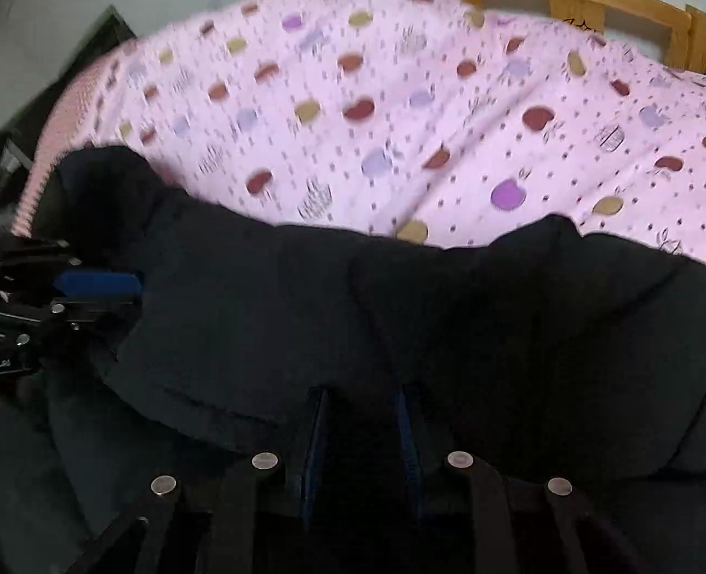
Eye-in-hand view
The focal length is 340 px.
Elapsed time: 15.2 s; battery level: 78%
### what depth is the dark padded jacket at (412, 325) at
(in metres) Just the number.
0.122

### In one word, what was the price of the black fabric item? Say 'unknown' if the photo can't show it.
Unknown

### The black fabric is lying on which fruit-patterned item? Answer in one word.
Sheet

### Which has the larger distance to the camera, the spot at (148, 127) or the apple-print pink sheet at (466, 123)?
spot at (148, 127)

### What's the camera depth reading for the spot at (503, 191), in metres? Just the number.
0.158

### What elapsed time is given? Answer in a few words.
15.2 seconds

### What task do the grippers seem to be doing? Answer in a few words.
Handling or folding black fabric

